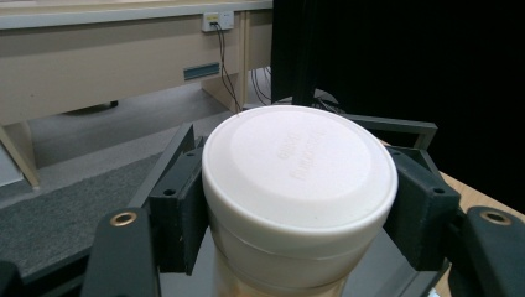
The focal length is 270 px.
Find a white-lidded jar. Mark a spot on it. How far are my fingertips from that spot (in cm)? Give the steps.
Where the fingertips would meet: at (285, 166), depth ≈ 11.4 cm
White-lidded jar: at (300, 175), depth ≈ 7.1 cm
Forward = object depth - fingertip depth = 7.1 - 11.4 = -4.3 cm
Right of the fingertips ≈ 0.0 cm
Down from the fingertips ≈ -0.1 cm
Distance = sqrt(forward^2 + right^2 + down^2) = sqrt((-4.3)^2 + 0.0^2 + (-0.1)^2) = 4.3 cm
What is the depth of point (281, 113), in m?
0.091
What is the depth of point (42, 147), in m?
1.600
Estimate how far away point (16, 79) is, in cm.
110.3
